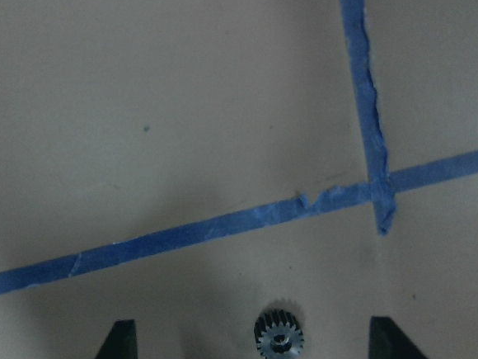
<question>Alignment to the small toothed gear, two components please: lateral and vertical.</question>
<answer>1.5 centimetres right / 1.4 centimetres down</answer>
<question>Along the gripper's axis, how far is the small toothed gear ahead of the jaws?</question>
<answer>1.5 centimetres</answer>
